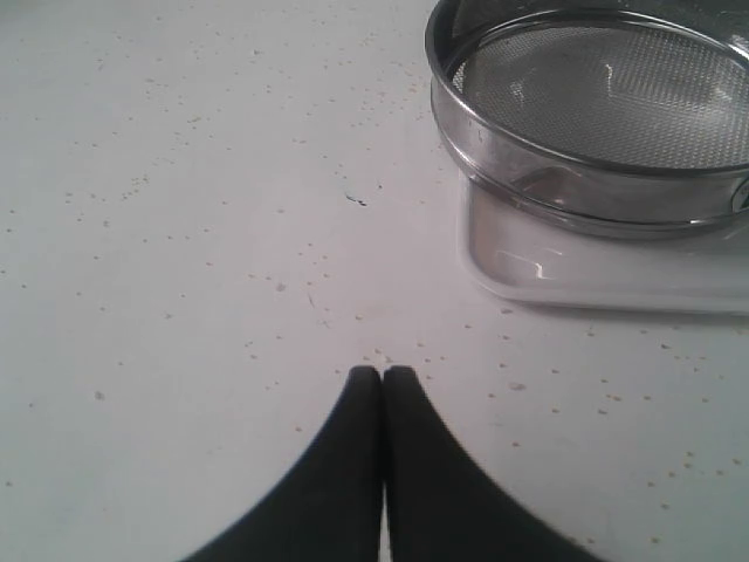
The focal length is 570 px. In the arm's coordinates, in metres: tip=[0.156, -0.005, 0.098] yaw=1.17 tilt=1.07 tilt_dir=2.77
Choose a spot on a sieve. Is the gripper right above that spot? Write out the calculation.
Sieve: pixel (597, 117)
Spot straight below the gripper: (392, 553)
Offset right in the image: about 0.120 m
Offset up in the image: about 0.217 m
Image right, in the arm's axes = (cos(yaw), sin(yaw)) = (cos(1.17), sin(1.17)) = (0.390, 0.921)
Image up, in the arm's axes = (-sin(yaw), cos(yaw)) = (-0.921, 0.390)
Move = offset right * image right + offset up * image up = 0.120 * (0.390, 0.921) + 0.217 * (-0.921, 0.390) = (-0.153, 0.195) m
Target = tip + move = (0.156, -0.005) + (-0.153, 0.195) = (0.003, 0.190) m
Distance to move = sqrt((-0.153)^2 + 0.195^2) = 0.248 m
Lined up (within 0.02 m)? 0.248 >= 0.02, so no
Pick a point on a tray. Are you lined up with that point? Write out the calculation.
Tray: pixel (585, 275)
Spot straight below the gripper: (392, 553)
Offset right in the image: about 0.094 m
Offset up in the image: about 0.117 m
Image right, in the arm's axes = (cos(yaw), sin(yaw)) = (cos(1.17), sin(1.17)) = (0.390, 0.921)
Image up, in the arm's axes = (-sin(yaw), cos(yaw)) = (-0.921, 0.390)
Move = offset right * image right + offset up * image up = 0.094 * (0.390, 0.921) + 0.117 * (-0.921, 0.390) = (-0.071, 0.132) m
Target = tip + move = (0.156, -0.005) + (-0.071, 0.132) = (0.085, 0.127) m
Distance to move = sqrt((-0.071)^2 + 0.132^2) = 0.150 m
Lined up (within 0.02 m)? 0.150 >= 0.02, so no
